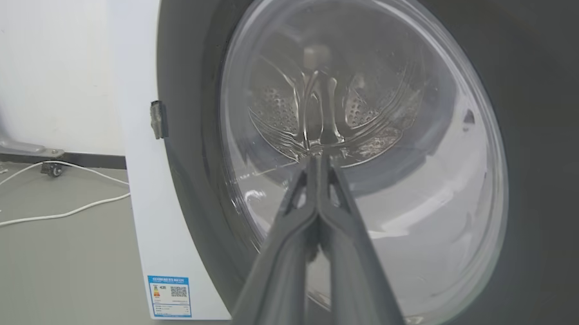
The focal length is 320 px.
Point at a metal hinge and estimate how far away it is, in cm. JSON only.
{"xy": [158, 109], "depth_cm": 38.2}
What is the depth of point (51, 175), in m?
0.974
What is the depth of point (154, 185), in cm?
46.0
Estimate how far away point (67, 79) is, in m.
0.921
